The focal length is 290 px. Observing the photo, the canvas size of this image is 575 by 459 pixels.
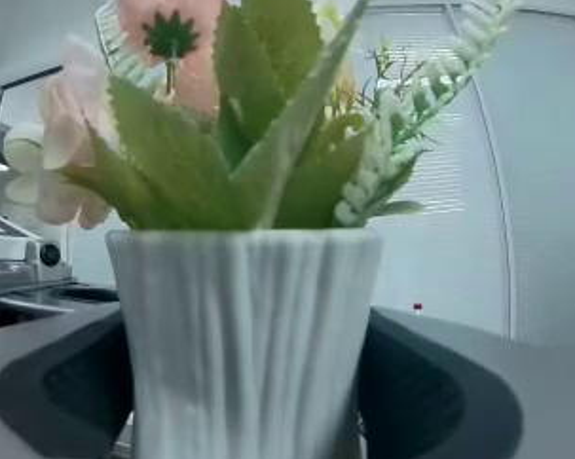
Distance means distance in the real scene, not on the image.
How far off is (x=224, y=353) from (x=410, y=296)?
4.415 feet

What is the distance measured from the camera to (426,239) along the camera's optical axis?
1.255 meters

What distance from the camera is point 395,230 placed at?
1257 millimetres

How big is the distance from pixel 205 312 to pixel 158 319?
0.012 m

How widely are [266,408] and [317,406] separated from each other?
0.013 metres

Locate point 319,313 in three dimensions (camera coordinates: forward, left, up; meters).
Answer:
(0.066, -0.007, -0.019)

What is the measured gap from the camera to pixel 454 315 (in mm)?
1260

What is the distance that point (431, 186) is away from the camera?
4.112 feet

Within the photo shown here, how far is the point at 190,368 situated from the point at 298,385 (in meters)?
0.026

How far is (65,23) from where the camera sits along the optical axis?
134.3 centimetres

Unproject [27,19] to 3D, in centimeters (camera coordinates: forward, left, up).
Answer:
(137.0, 217.0, 166.7)

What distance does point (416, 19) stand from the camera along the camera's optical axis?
50.05 inches

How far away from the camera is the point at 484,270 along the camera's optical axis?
49.16 inches

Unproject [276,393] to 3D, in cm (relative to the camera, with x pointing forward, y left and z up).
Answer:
(6.8, 0.2, -4.0)

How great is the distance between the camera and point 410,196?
1253 mm

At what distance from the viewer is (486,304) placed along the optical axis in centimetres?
125.0
